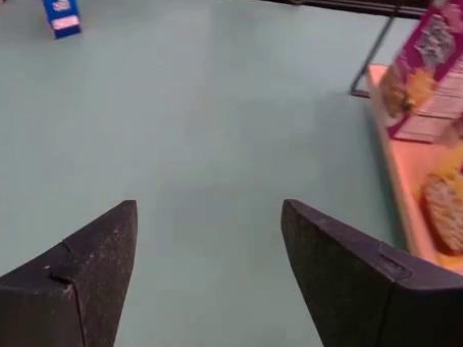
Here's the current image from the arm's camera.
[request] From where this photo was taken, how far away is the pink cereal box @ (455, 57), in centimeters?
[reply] That's 25.1 cm.
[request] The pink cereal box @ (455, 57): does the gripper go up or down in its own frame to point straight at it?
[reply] Move the gripper up.
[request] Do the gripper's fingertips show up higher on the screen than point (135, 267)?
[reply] Yes.
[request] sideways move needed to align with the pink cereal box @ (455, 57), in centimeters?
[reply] My estimate is 19.5 cm to the right.
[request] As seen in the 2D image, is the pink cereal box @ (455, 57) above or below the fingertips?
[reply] In the 2D image, the pink cereal box @ (455, 57) is above the fingertips.
